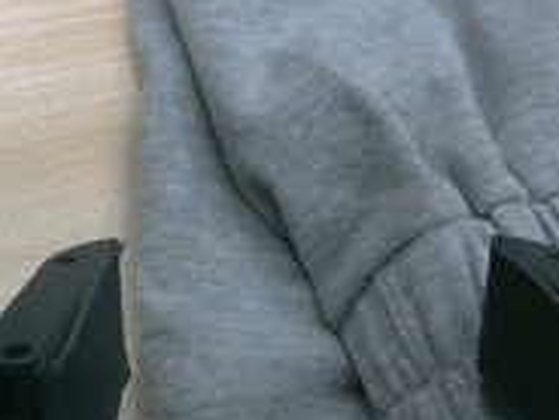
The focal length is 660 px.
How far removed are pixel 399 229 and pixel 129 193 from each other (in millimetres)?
64

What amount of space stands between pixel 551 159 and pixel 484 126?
0.02 metres

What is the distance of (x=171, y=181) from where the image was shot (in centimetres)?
13.2

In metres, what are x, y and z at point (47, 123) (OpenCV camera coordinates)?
(-0.053, -0.020, 0.150)

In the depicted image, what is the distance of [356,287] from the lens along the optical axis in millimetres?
115

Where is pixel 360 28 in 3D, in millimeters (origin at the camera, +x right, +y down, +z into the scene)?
(19, -44, 163)

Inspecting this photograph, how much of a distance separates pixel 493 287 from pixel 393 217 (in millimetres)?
25

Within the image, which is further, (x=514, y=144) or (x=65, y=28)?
(x=65, y=28)

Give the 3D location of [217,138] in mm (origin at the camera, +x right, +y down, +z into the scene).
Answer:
(-14, -16, 147)

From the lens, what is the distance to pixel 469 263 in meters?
0.10

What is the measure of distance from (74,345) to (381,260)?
0.184ft

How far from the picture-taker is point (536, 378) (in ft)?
0.27

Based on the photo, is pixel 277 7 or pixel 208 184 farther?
pixel 277 7

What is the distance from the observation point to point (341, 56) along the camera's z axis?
146mm

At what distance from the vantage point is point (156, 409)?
0.331 feet

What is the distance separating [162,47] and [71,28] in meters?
0.03

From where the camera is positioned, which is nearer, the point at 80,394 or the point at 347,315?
the point at 80,394

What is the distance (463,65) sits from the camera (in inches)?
6.22

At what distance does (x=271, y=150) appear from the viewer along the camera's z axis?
13.0 cm

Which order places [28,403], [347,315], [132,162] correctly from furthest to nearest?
[132,162] > [347,315] > [28,403]

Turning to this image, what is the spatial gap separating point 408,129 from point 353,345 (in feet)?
0.14

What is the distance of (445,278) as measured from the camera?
102mm

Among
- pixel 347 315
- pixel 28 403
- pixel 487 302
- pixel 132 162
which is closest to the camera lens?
pixel 28 403
